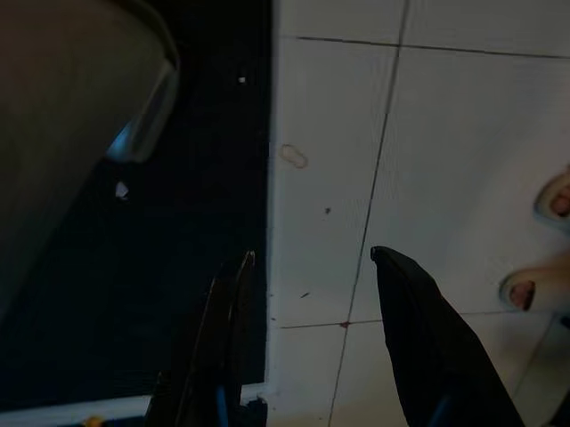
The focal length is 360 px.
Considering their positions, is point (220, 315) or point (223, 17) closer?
point (220, 315)

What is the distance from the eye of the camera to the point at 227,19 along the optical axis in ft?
1.521

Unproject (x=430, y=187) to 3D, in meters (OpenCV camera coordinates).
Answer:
(0.248, -0.038, 0.614)

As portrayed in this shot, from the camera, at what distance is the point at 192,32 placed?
0.460m

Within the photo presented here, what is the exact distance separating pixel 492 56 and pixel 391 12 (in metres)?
0.179

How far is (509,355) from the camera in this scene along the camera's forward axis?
83.2 centimetres

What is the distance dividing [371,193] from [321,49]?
0.237 meters

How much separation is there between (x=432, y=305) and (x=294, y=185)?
48.9cm

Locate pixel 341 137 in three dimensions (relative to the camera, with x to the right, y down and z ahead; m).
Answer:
(0.087, -0.111, 0.557)

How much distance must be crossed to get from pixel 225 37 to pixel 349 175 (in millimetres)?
272

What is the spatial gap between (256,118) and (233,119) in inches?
1.31

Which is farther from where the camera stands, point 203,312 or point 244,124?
point 244,124

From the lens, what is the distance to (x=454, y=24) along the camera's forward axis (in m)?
0.518

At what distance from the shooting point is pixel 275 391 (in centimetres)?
75.3

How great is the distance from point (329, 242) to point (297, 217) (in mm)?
77

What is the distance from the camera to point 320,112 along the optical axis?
0.537 meters

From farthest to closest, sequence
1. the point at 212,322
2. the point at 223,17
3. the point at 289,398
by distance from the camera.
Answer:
the point at 289,398, the point at 223,17, the point at 212,322

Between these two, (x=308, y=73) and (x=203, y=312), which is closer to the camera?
(x=203, y=312)

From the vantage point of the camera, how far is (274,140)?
1.754 feet

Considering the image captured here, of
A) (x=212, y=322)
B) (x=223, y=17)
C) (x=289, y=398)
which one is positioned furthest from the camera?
(x=289, y=398)

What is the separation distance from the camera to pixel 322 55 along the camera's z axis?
0.508 metres

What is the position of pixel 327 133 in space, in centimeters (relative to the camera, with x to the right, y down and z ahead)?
(6.4, -11.5, 55.0)

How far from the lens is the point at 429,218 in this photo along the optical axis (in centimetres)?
63.5
